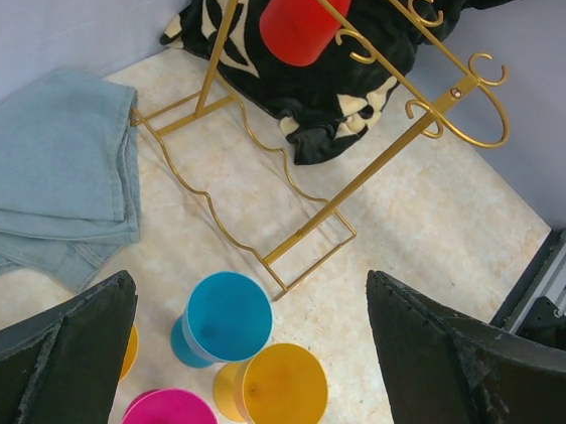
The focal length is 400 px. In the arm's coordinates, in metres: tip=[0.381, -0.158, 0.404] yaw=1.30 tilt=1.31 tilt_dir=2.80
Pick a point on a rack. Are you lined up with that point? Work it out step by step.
Rack: at (435, 109)
Going straight down, the gripper lands at: (186, 372)
Gap right in the picture ≈ 0.154 m
Gap up in the picture ≈ 0.162 m
Picture right, in the arm's axes = (cos(yaw), sin(yaw)) = (cos(1.30), sin(1.30)) = (0.267, 0.964)
Picture up, in the arm's axes = (-sin(yaw), cos(yaw)) = (-0.964, 0.267)
Move = gap right * picture right + gap up * picture up = 0.154 * (0.267, 0.964) + 0.162 * (-0.964, 0.267) = (-0.115, 0.192) m
Target = tip + move = (0.381, -0.158) + (-0.115, 0.192) = (0.266, 0.034) m
Length of the move = sqrt((-0.115)^2 + 0.192^2) = 0.224 m
Lined up (within 0.02 m)? 0.224 >= 0.02, so no
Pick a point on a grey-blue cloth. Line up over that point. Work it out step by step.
Grey-blue cloth: at (34, 189)
Going straight down, the gripper lands at: (186, 372)
Gap right in the picture ≈ -0.205 m
Gap up in the picture ≈ 0.206 m
Picture right, in the arm's axes = (cos(yaw), sin(yaw)) = (cos(1.30), sin(1.30)) = (0.267, 0.964)
Picture up, in the arm's axes = (-sin(yaw), cos(yaw)) = (-0.964, 0.267)
Move = gap right * picture right + gap up * picture up = -0.205 * (0.267, 0.964) + 0.206 * (-0.964, 0.267) = (-0.253, -0.143) m
Target = tip + move = (0.381, -0.158) + (-0.253, -0.143) = (0.128, -0.301) m
Length of the move = sqrt((-0.253)^2 + (-0.143)^2) = 0.291 m
Already lined up (within 0.02 m)? 0.291 >= 0.02, so no
